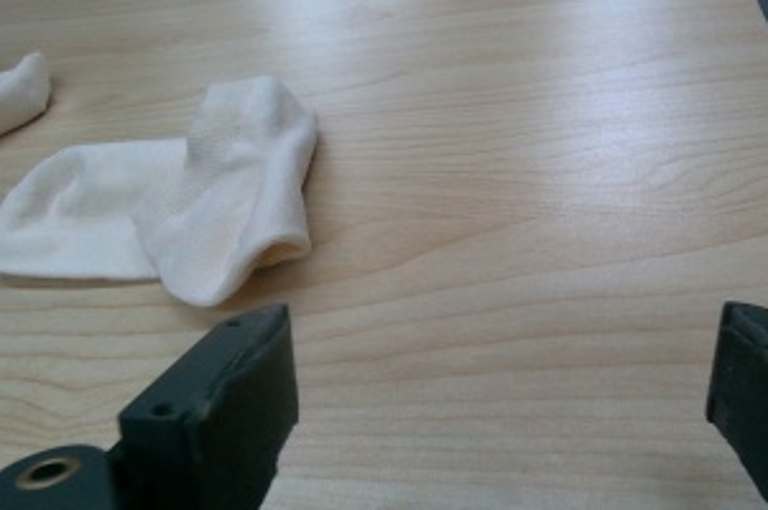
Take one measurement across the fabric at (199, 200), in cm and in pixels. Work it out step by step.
Physical size ≈ 10.6 cm
Endpoints: (31, 275), (311, 152)
Size in pixels = sqrt((311 - 31)^2 + (275 - 152)^2) = 306 px
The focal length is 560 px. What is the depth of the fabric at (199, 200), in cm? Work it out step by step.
Distance = focal length * physical size / size in pixels = 560 * 10.6 / 306 = 19.4 cm
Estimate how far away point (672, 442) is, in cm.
12.0
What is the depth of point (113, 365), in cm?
15.8
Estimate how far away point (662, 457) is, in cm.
11.8
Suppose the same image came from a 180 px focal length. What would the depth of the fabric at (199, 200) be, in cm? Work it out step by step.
Distance = focal length * physical size / size in pixels = 180 * 10.6 / 306 = 6.2 cm
